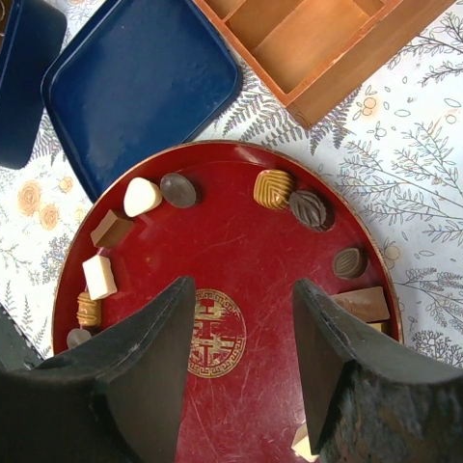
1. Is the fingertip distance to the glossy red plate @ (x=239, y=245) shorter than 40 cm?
yes
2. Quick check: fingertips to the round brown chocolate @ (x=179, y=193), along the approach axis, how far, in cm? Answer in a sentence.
The fingertips would draw level with the round brown chocolate @ (x=179, y=193) after a forward move of 16.2 cm.
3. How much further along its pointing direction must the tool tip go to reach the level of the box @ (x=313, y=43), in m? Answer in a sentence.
Only counting the approach direction, the box @ (x=313, y=43) is forward of the fingertip plane by 0.236 m.
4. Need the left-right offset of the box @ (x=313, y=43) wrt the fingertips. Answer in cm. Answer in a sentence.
To be in line with the box @ (x=313, y=43), the fingertips should slide 5.3 cm to the right.
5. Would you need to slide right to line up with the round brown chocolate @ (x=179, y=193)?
no
